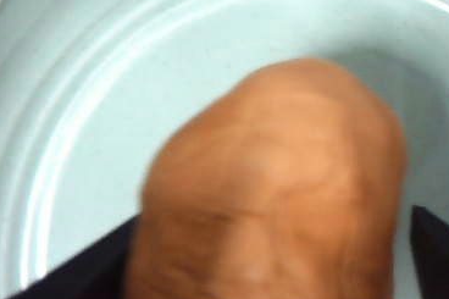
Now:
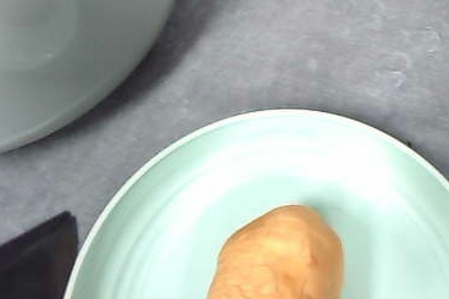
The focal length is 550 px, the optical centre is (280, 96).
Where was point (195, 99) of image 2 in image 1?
out of view
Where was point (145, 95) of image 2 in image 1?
out of view
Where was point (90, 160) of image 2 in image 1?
out of view
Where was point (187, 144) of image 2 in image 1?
out of view
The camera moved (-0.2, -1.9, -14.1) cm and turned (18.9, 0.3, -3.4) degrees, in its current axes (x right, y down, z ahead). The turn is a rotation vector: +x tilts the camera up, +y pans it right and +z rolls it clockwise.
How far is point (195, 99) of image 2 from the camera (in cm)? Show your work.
In image 1: out of view, so can't triangulate
Depth ≈ 32.4 cm
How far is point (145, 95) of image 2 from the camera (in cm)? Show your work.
In image 1: out of view, so can't triangulate
Depth ≈ 33.2 cm
